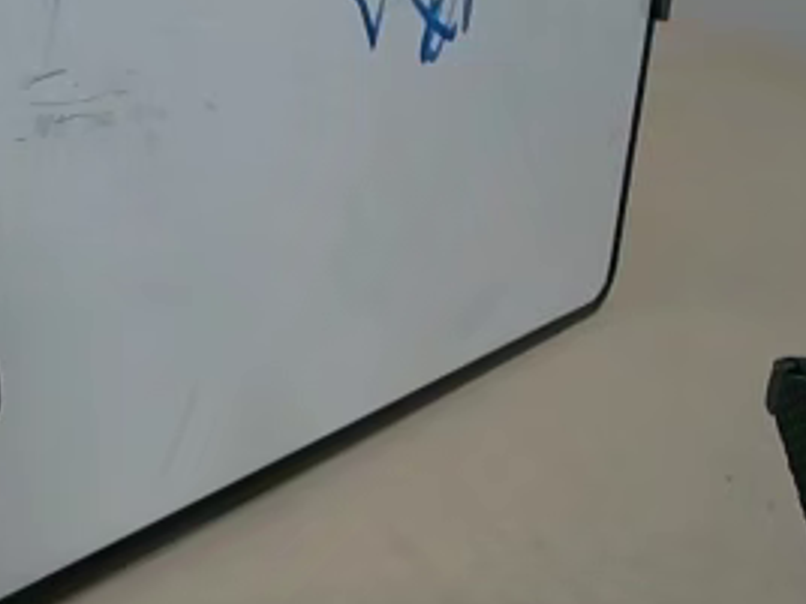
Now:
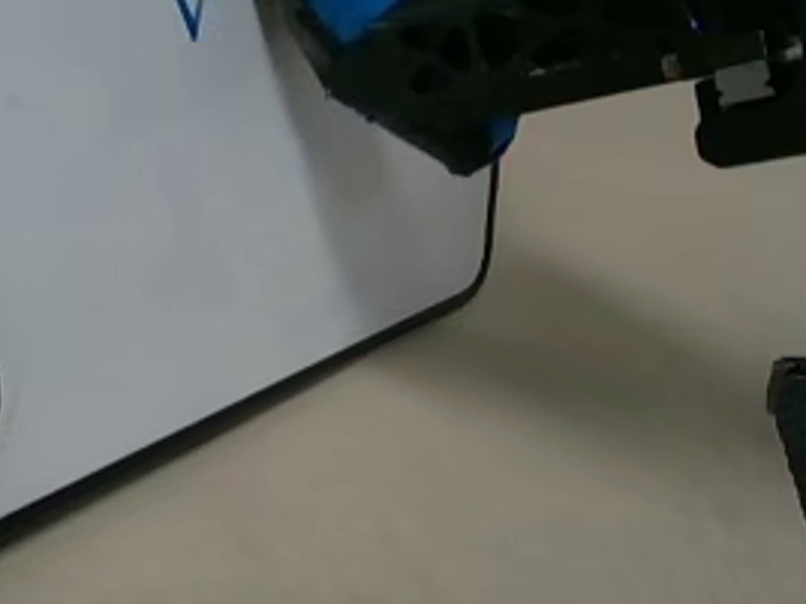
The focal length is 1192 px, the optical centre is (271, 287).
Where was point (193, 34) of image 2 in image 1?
[372, 43]
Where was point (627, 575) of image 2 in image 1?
[778, 587]
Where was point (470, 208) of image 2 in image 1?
[600, 218]
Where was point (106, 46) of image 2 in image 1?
[295, 51]
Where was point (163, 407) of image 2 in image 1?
[322, 406]
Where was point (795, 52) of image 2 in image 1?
moved
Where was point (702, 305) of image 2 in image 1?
out of view
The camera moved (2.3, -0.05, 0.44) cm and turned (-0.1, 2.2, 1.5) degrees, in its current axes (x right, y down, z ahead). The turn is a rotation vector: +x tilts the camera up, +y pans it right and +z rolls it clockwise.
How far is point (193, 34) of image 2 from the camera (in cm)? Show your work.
In image 1: (372, 43)
Lens distortion: small
Corrected for the turn = (372, 43) rotated by (0.1, -2.2, -1.5) degrees = (320, 39)
Disparity in x = 320 - 193 = 127 px
Pixels from centre = 320 - 271 = 49 px
Depth = (focal length * move right - pixels from centre * move ahead) / disparity = (1192 * 2.3 - 49 * 0.44) / 127 = (2741.6 - 21.56) / 127 = 2720.04 / 127 = 21.4 cm
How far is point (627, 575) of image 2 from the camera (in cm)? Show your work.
In image 1: (778, 587)
Lens distortion: small
Corrected for the turn = (778, 587) rotated by (0.1, -2.2, -1.5) degrees = (732, 568)
Disparity in x = 732 - 627 = 105 px
Pixels from centre = 732 - 271 = 461 px
Depth = (focal length * move right - pixels from centre * move ahead) / disparity = (1192 * 2.3 - 461 * 0.44) / 105 = (2741.6 - 202.84) / 105 = 2538.76 / 105 = 24.2 cm
